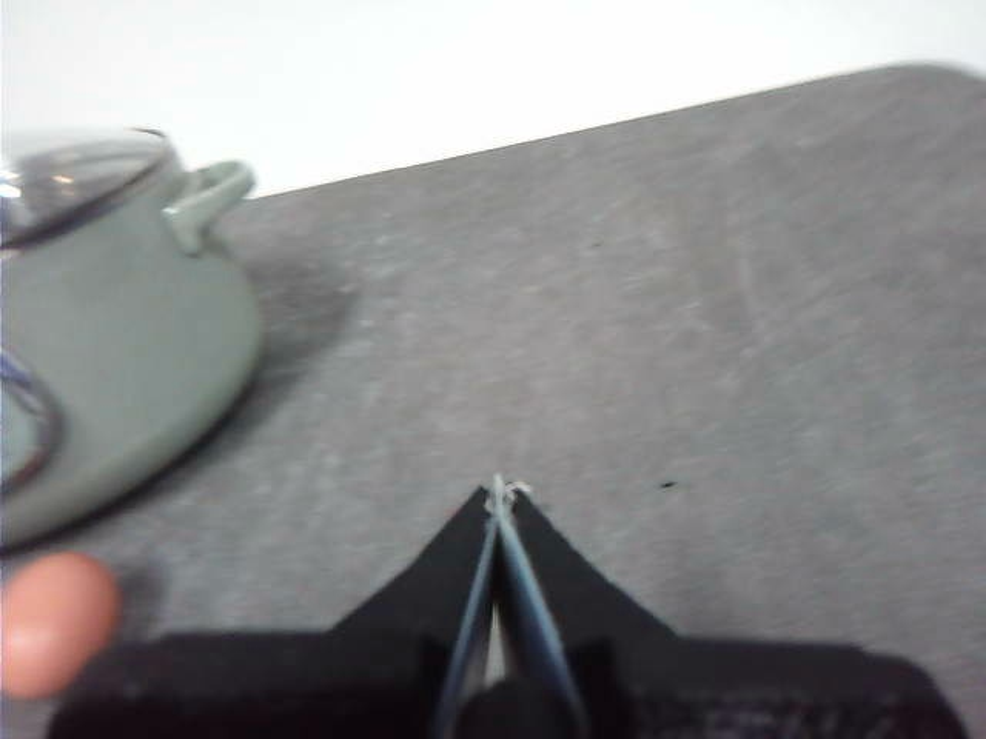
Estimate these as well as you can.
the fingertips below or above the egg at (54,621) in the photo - Above.
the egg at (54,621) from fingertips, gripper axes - Left: 6.4 inches, down: 4.1 inches and forward: 3.4 inches.
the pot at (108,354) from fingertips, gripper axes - Left: 6.9 inches, down: 1.3 inches and forward: 6.9 inches.
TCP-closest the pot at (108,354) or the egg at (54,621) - The egg.
